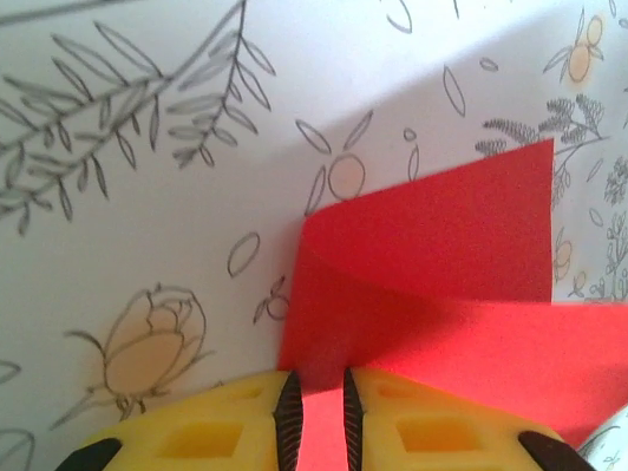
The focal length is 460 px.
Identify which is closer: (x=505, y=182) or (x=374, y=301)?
(x=374, y=301)

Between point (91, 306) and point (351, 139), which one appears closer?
point (91, 306)

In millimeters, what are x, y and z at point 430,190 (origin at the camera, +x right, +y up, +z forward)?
(27, 10, 105)

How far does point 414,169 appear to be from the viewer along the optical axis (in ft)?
0.333

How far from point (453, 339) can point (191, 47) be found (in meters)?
0.095

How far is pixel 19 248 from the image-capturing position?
6.1 centimetres

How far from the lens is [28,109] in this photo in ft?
0.189

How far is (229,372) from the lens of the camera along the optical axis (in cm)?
8.6

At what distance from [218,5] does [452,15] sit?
54mm

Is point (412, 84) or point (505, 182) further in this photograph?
point (505, 182)

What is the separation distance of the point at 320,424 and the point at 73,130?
0.077 m

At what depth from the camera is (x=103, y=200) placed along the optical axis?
6.6 centimetres

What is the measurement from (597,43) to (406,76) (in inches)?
3.19

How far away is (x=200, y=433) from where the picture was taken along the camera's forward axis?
72 mm

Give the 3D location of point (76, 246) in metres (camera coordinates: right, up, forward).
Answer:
(-0.034, -0.002, 0.065)

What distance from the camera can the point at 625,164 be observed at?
164 mm

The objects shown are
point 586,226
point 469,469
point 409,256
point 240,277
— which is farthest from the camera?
point 586,226

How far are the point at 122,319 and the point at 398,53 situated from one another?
0.232 ft

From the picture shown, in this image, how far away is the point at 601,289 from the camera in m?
0.177

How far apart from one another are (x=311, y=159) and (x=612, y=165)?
0.128 m

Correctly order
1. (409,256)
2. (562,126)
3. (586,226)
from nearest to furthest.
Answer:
(409,256), (562,126), (586,226)

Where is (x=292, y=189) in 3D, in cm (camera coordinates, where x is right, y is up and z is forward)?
(-0.4, 0.8, 8.4)

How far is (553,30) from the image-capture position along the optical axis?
0.120 metres
